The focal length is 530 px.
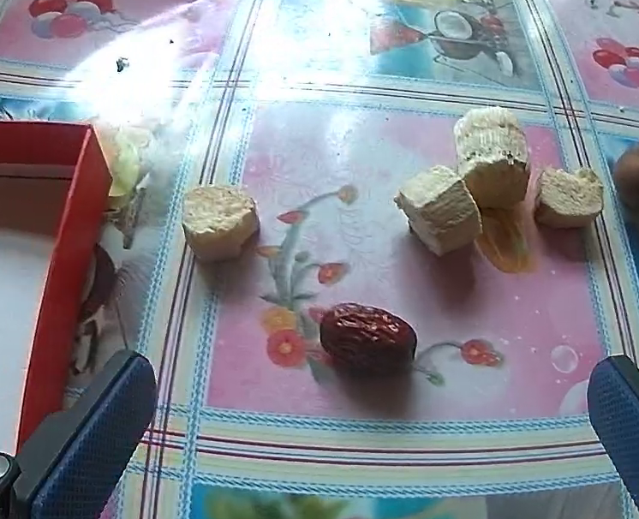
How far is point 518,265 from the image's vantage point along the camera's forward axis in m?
0.175

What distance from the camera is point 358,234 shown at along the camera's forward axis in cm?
18.0

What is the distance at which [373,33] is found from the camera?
23.5cm

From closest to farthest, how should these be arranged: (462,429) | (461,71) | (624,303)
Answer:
1. (462,429)
2. (624,303)
3. (461,71)

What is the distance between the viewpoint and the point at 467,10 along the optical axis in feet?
0.816

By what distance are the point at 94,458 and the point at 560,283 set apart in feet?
0.505

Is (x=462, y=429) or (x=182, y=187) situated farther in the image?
(x=182, y=187)

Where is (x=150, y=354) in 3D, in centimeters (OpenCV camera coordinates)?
(-5.3, 3.0, 15.7)

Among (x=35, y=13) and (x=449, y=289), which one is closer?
(x=449, y=289)

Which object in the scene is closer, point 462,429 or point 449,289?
point 462,429

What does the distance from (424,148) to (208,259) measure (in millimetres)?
93

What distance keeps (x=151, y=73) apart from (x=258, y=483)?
178 millimetres

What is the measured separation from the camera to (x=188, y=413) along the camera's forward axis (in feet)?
0.487

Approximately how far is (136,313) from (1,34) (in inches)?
6.97

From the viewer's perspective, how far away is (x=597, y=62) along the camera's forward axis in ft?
0.765

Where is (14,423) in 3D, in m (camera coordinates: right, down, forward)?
(-0.095, 0.052, 0.138)

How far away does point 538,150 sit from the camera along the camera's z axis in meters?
0.201

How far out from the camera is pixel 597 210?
171 mm

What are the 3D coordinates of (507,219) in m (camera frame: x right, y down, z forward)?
(0.069, -0.014, 0.184)

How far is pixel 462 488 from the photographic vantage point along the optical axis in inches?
5.42

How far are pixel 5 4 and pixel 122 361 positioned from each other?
0.231 metres

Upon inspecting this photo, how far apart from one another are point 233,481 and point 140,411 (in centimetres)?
4.3

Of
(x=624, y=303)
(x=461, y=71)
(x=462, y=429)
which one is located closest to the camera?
(x=462, y=429)
